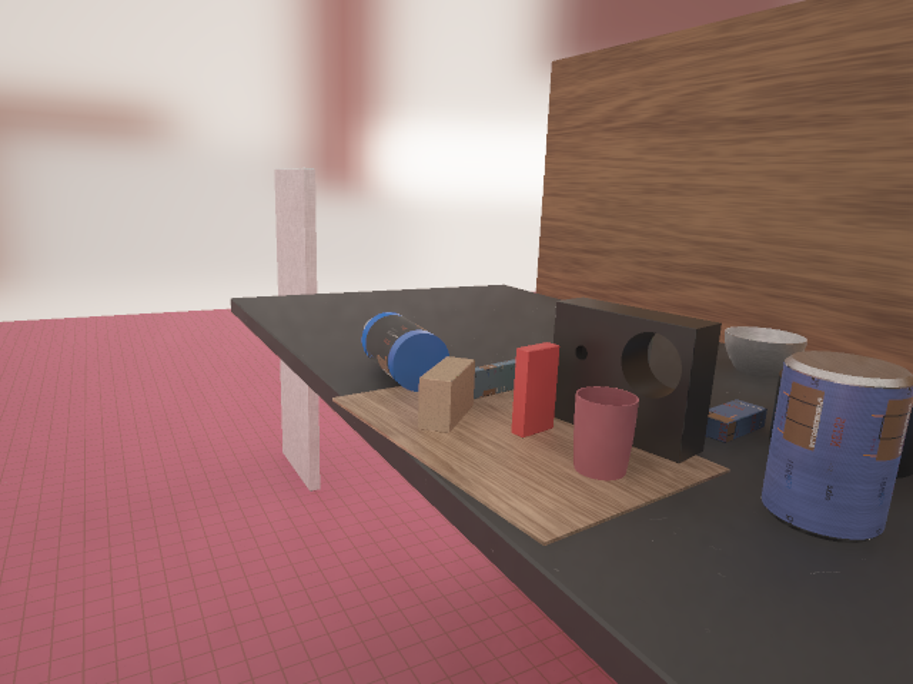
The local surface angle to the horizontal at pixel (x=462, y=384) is 89°.
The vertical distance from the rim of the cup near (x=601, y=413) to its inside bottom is 57 millimeters.
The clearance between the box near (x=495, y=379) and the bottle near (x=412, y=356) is 32 millimeters.
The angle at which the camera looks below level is 14°.
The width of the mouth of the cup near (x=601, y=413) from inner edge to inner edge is 44 millimeters.
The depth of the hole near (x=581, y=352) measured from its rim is 9 millimeters.
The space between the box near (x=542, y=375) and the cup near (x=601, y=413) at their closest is 55 millimeters.
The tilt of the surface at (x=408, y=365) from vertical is 0°.
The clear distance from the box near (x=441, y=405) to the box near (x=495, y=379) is 15 millimeters.
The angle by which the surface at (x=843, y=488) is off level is 90°.
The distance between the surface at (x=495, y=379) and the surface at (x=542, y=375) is 115 millimeters.
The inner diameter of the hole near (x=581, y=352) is 13 millimeters.
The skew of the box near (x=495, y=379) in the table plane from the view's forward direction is 49°.
